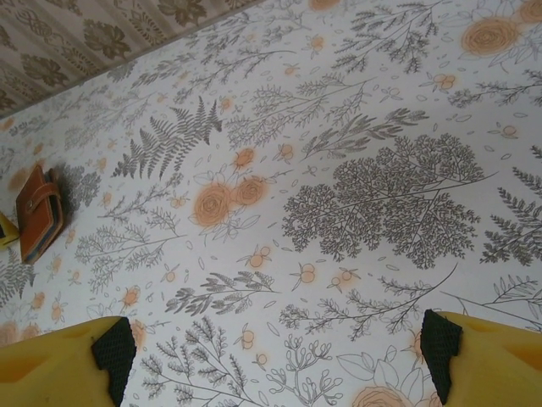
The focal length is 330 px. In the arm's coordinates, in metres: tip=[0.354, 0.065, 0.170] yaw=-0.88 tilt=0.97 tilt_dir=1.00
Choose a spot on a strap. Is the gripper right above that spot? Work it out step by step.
Strap: pixel (49, 188)
Where the gripper would land: (369, 350)
Error right in the picture ≈ -0.351 m
Error up in the picture ≈ 0.190 m
Picture right, in the arm's axes = (cos(yaw), sin(yaw)) = (cos(-0.88), sin(-0.88)) = (0.637, -0.771)
Picture up, in the arm's axes = (-sin(yaw), cos(yaw)) = (0.771, 0.637)
Move = error right · picture right + error up · picture up = -0.351 · (0.637, -0.771) + 0.190 · (0.771, 0.637) = (-0.077, 0.392) m
Target = tip + move = (0.354, 0.065) + (-0.077, 0.392) = (0.277, 0.457) m
Length of the move = √((-0.077)² + 0.392²) = 0.399 m
Lined up (within 0.02 m)? 0.399 ≥ 0.02, so no
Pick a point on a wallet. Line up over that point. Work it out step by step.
Wallet: pixel (40, 218)
Where the gripper would land: (369, 350)
Error right in the picture ≈ -0.359 m
Error up in the picture ≈ 0.154 m
Picture right, in the arm's axes = (cos(yaw), sin(yaw)) = (cos(-0.88), sin(-0.88)) = (0.637, -0.771)
Picture up, in the arm's axes = (-sin(yaw), cos(yaw)) = (0.771, 0.637)
Move = error right · picture right + error up · picture up = -0.359 · (0.637, -0.771) + 0.154 · (0.771, 0.637) = (-0.110, 0.375) m
Target = tip + move = (0.354, 0.065) + (-0.110, 0.375) = (0.244, 0.440) m
Length of the move = √((-0.110)² + 0.375²) = 0.391 m
Lined up before moving (within 0.02 m)? 0.391 ≥ 0.02, so no
